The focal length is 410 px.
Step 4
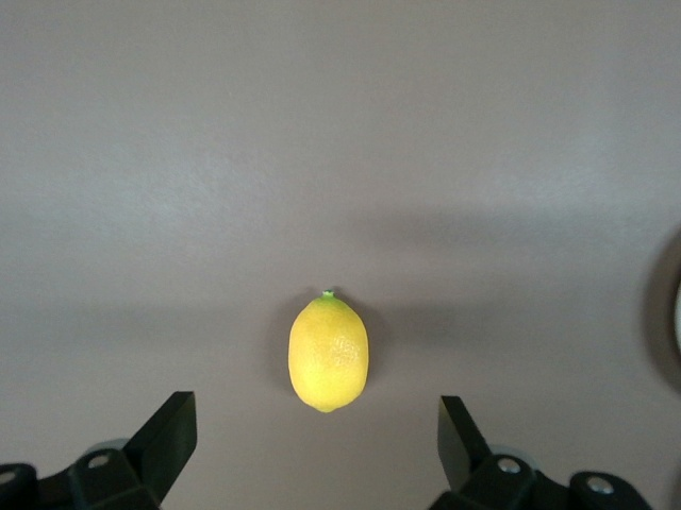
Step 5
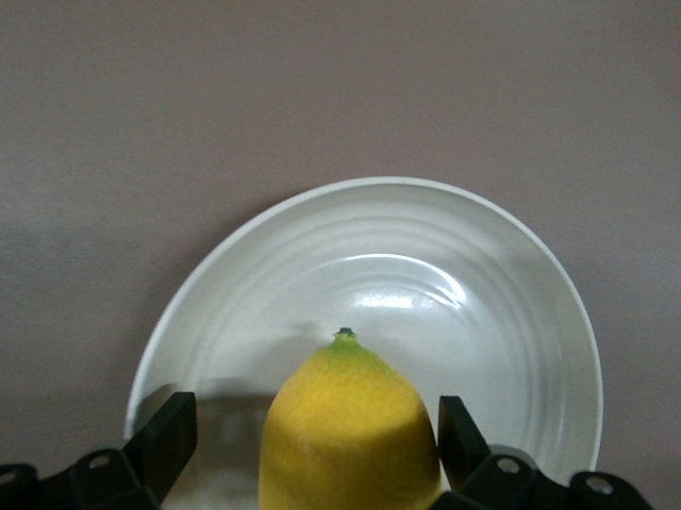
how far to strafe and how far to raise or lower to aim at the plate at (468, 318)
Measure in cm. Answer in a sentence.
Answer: In its own frame, the gripper should go toward the plate at (468, 318) by 6.6 centimetres to the right and 3.4 centimetres up.
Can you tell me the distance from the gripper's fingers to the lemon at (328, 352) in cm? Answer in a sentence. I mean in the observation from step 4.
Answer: The distance separating the lemon at (328, 352) from the fingertips is 13.1 centimetres.
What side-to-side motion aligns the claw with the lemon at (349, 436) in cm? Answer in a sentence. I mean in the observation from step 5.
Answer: Compared with the fingertips, the lemon at (349, 436) sits off to the side by 1.2 centimetres to the right.
